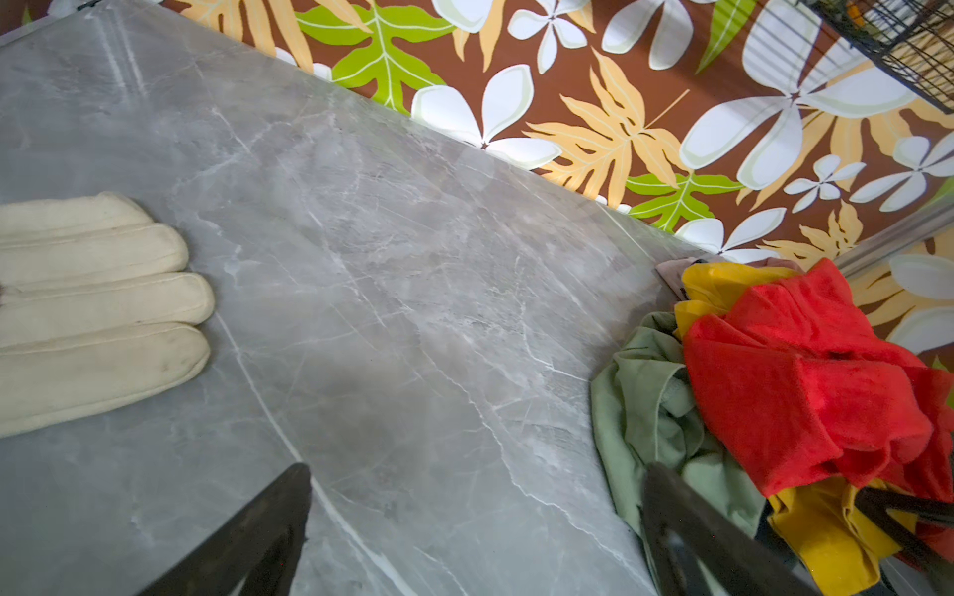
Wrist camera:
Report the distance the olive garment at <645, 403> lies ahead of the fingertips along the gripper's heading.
0.144 m or so.
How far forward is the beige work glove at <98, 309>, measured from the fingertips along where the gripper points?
Around 0.109 m to go.
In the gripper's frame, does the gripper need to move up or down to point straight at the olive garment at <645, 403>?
The gripper should go down.
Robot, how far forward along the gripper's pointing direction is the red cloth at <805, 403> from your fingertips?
0.100 m or so.
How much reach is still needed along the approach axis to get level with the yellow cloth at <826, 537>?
The yellow cloth at <826, 537> is 0.083 m ahead.
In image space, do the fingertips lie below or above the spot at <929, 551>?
The fingertips appear above the spot at <929, 551> in the image.
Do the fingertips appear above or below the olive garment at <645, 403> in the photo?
In the photo, the fingertips are below the olive garment at <645, 403>.
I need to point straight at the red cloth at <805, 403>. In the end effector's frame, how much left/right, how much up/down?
Move 0.216 m right and 0.068 m down.
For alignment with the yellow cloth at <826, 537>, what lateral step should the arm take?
Roughly 0.266 m right.
